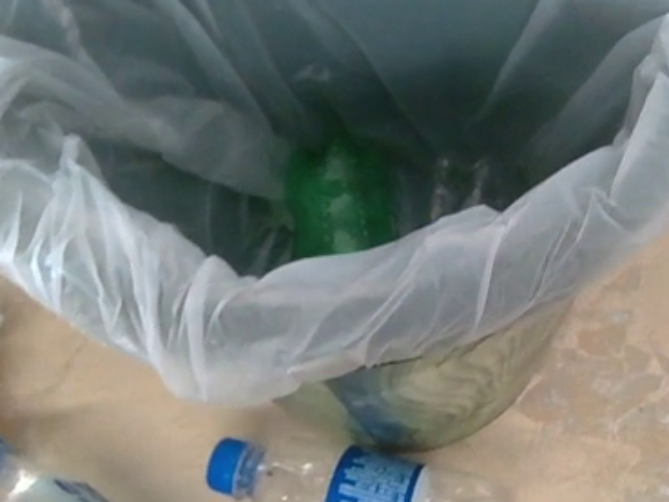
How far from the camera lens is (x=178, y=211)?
36.0cm

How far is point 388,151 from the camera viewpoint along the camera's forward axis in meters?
0.437

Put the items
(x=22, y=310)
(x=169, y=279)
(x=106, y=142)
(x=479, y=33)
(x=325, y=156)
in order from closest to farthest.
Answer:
1. (x=169, y=279)
2. (x=106, y=142)
3. (x=479, y=33)
4. (x=325, y=156)
5. (x=22, y=310)

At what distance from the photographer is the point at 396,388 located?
9.69 inches

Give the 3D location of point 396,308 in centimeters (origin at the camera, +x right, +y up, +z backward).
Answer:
(1.3, -1.3, -15.2)

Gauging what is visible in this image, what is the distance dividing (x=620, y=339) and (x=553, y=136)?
140 mm

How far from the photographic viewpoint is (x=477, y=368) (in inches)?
9.96

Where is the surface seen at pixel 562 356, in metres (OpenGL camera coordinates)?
(0.134, -0.062, -0.410)

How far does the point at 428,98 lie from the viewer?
15.58 inches

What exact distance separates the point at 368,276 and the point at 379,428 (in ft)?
0.580

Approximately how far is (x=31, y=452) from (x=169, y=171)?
21.2 cm

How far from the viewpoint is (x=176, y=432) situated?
428 millimetres

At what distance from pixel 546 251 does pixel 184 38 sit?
0.226 meters

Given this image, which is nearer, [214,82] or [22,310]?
[214,82]

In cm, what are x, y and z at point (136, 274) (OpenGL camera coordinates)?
(-4.7, -0.6, -17.2)

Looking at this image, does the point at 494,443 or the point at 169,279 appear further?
the point at 494,443

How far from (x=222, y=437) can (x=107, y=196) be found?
0.261 meters

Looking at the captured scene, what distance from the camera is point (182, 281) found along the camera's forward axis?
173 millimetres

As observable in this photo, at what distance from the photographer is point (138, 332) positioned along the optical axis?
0.168m

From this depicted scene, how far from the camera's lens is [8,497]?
1.244 feet

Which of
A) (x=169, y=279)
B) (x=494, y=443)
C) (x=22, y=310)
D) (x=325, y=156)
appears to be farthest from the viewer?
(x=22, y=310)

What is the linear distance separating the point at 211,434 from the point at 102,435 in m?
0.068

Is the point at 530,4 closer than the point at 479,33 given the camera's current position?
Yes
